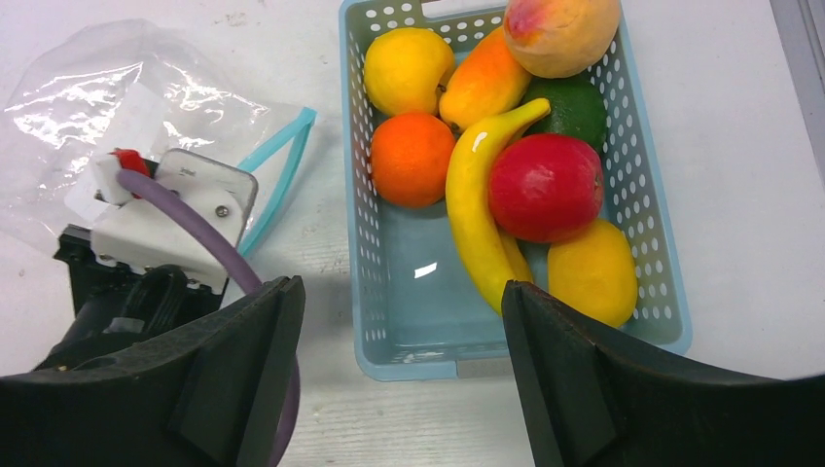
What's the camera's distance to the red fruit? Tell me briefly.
Depth: 26.5 cm.
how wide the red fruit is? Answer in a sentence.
I'd say 7.3 cm.
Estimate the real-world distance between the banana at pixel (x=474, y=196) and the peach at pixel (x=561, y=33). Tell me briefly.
roughly 11.9 cm
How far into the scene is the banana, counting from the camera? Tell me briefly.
29.9 cm from the camera.
